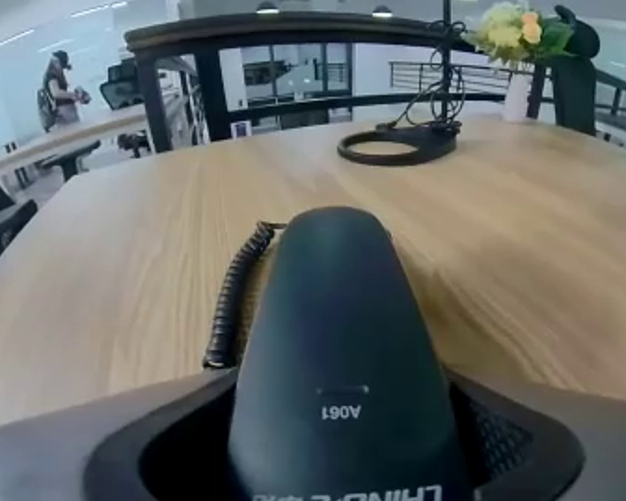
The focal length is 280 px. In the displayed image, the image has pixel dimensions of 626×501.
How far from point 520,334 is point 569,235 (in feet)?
0.472

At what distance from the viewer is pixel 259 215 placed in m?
0.263

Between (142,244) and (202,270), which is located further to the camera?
(142,244)

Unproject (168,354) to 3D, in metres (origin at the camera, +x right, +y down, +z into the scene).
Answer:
(-0.080, 0.058, 0.144)

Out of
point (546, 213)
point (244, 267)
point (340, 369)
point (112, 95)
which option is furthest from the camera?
point (112, 95)

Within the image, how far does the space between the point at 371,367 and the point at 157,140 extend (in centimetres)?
75.6

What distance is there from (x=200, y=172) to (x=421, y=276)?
335 mm

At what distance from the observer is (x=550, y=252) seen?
0.183 metres

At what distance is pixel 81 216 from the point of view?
0.296 meters

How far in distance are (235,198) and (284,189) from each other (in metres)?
0.054

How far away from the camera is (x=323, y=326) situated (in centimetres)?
10.2

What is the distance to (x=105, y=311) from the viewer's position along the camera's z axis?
170 millimetres

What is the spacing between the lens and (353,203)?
268 mm

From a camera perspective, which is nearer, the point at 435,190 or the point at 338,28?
the point at 435,190

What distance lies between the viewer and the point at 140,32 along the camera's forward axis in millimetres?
464

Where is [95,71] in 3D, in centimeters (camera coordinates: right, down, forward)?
(-334.3, -263.1, 322.4)

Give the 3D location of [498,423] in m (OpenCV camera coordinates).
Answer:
(0.052, 0.051, 0.065)

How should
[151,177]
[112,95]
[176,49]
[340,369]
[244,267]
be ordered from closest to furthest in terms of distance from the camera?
[340,369], [244,267], [151,177], [176,49], [112,95]

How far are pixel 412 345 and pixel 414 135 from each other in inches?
16.03

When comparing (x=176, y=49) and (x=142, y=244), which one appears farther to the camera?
(x=176, y=49)

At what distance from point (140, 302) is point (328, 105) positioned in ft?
2.349

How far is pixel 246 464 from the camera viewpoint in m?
0.068

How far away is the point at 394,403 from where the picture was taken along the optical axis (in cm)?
7.8
